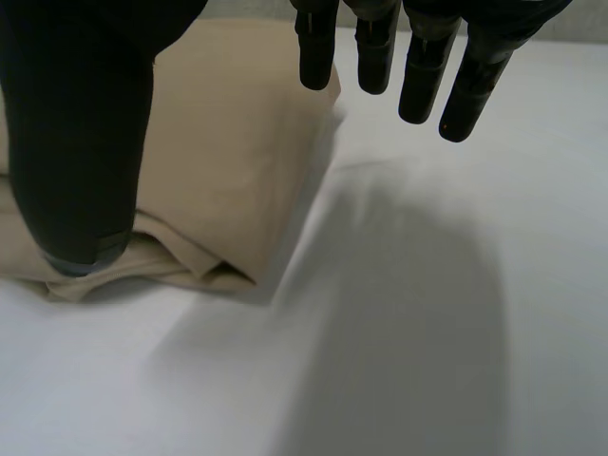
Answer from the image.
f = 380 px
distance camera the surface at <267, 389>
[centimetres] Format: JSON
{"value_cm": 13.2}
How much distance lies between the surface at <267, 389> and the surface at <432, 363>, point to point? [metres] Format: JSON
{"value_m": 0.061}
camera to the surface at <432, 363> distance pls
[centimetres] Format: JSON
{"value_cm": 13.8}
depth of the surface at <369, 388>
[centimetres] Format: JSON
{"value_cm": 13.2}
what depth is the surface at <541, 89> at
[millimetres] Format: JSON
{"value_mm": 374}
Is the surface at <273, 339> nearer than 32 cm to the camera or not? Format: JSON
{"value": true}
